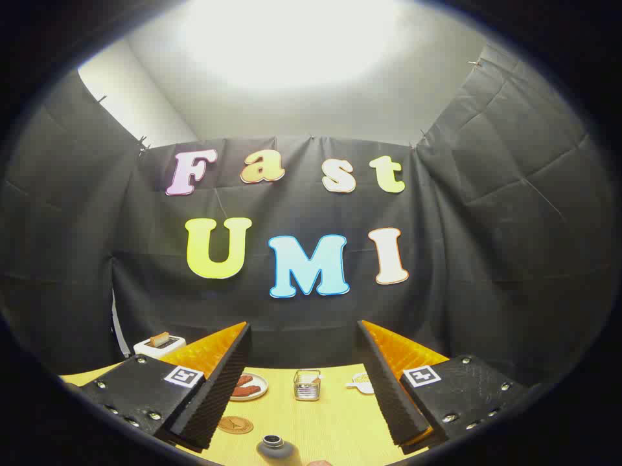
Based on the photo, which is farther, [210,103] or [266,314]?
[210,103]

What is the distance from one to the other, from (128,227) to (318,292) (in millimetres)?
1104

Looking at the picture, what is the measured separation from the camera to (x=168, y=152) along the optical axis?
3.465 ft

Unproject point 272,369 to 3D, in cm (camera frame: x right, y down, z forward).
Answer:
(-14.3, 59.4, 63.5)

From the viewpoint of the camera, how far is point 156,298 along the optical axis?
0.765 m

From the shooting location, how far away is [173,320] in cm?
73.9

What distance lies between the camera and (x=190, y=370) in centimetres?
6.3

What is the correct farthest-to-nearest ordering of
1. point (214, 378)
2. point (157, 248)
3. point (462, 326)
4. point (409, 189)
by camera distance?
point (409, 189)
point (157, 248)
point (462, 326)
point (214, 378)

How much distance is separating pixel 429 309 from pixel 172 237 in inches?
49.13

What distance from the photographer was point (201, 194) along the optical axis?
3.129 feet

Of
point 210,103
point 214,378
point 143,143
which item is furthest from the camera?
point 210,103

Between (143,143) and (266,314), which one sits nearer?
(266,314)

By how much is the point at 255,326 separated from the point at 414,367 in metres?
0.813

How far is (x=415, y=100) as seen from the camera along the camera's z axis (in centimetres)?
167.8

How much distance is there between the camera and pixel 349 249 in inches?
34.45

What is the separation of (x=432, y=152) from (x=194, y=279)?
1.434 m

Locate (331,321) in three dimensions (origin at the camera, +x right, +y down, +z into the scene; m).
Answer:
(0.083, 0.400, 0.769)

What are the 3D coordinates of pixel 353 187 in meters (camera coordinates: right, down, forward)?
(0.206, -0.254, 0.993)

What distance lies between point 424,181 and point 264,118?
216.7 cm

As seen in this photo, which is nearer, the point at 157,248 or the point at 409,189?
the point at 157,248

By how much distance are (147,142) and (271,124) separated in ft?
5.129

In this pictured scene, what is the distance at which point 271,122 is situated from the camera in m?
2.285

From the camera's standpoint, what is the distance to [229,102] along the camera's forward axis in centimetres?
200.9
